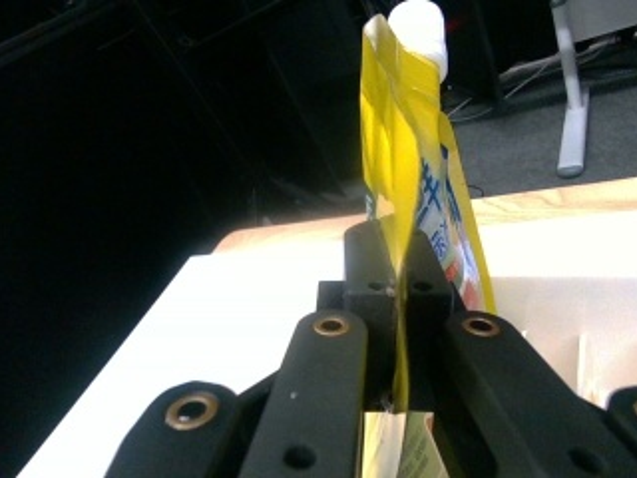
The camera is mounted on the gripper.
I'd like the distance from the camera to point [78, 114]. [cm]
109.1 centimetres
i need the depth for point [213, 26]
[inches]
50.9 inches
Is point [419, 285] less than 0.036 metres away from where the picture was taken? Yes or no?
No
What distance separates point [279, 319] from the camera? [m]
0.406 metres
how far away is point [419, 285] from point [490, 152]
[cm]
175.0 centimetres
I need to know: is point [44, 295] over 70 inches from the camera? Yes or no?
No
